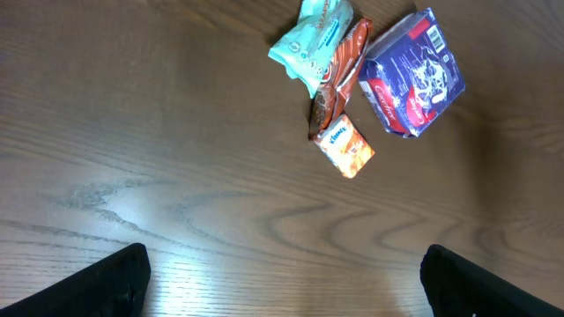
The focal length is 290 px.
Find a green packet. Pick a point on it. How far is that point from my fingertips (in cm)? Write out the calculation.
Where the fingertips would meet: at (281, 260), depth ~ 9.5 cm
Green packet: at (304, 48), depth ~ 33.1 cm
Ahead = object depth - fingertip depth = 33.1 - 9.5 = 23.6 cm
Right of the fingertips ~ 2.5 cm
Down from the fingertips ~ -16.2 cm
Distance = sqrt(ahead**2 + right**2 + down**2) = sqrt(23.6**2 + 2.5**2 + (-16.2)**2) = 28.7 cm
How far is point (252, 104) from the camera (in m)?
0.355
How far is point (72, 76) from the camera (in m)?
0.286
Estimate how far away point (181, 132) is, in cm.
33.0
